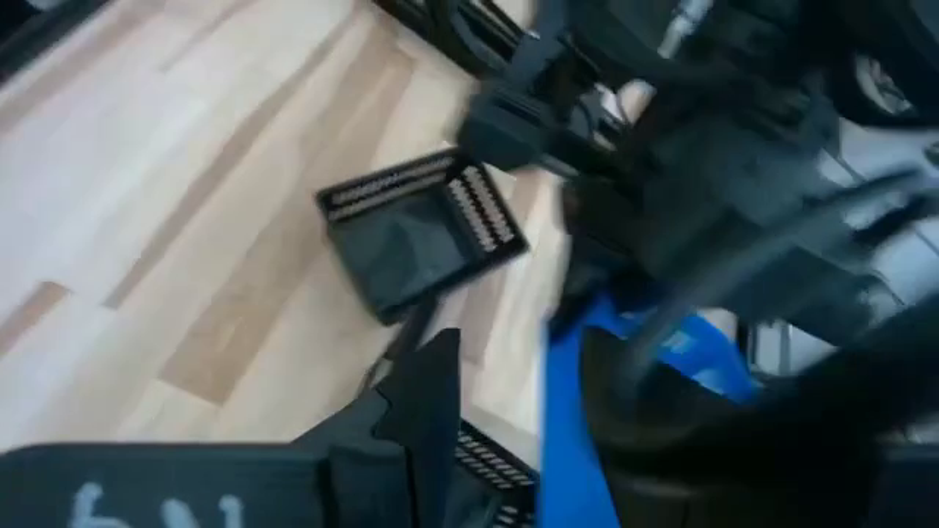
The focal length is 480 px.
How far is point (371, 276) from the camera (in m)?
0.399
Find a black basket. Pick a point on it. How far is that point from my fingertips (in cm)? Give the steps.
Where the fingertips would meet: pixel (519, 346), depth ≈ 10.9 cm
Black basket: pixel (421, 228), depth ≈ 43.7 cm
Ahead = object depth - fingertip depth = 43.7 - 10.9 = 32.8 cm
Right of the fingertips ≈ -5.8 cm
Down from the fingertips ≈ -5.3 cm
Distance = sqrt(ahead^2 + right^2 + down^2) = sqrt(32.8^2 + (-5.8)^2 + (-5.3)^2) = 33.7 cm
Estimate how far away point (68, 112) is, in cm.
33.1
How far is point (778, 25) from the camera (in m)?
0.146
